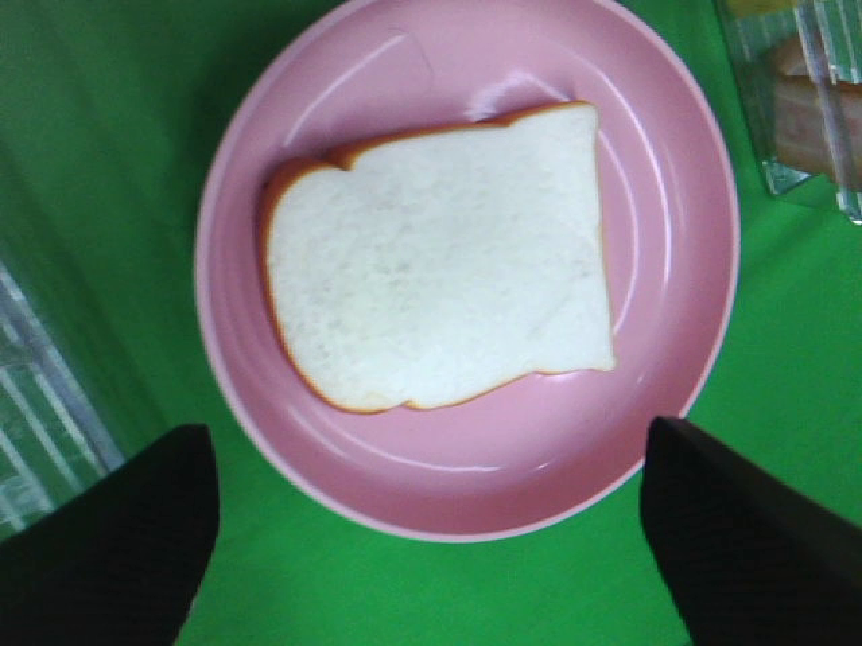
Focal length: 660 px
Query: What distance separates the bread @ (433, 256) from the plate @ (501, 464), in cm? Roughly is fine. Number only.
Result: 10
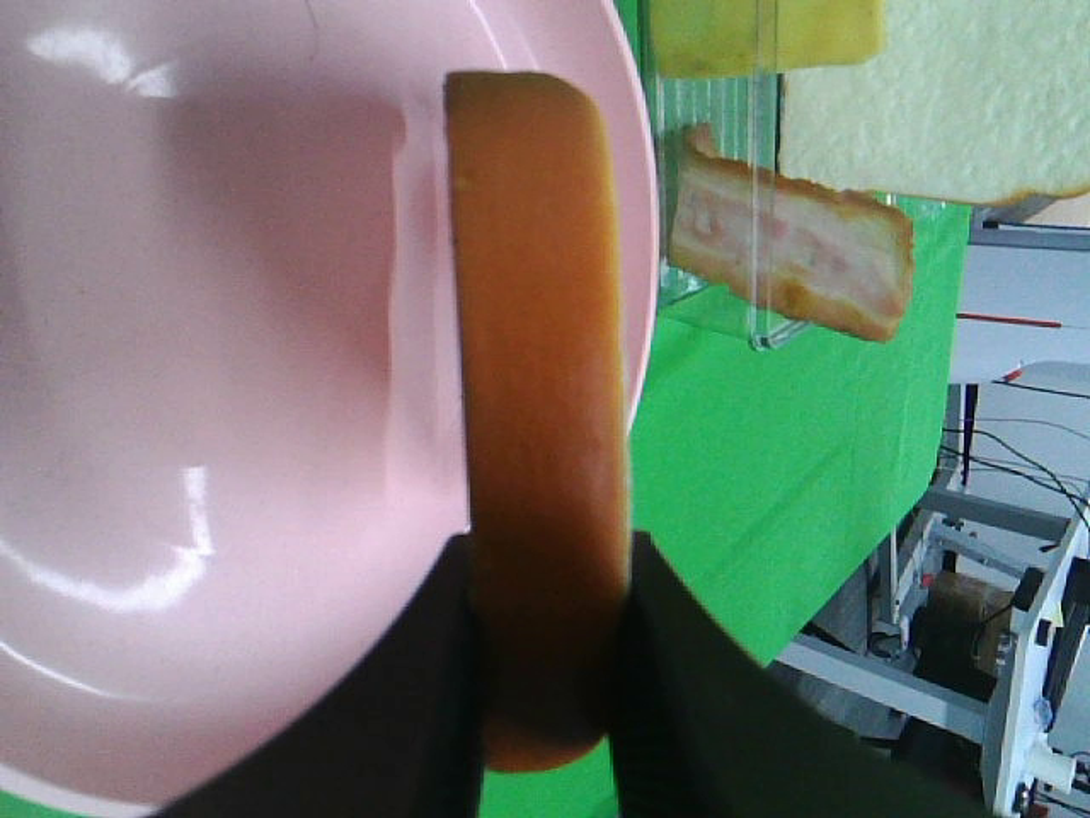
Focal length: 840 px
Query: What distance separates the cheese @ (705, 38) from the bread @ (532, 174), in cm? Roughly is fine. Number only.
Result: 21
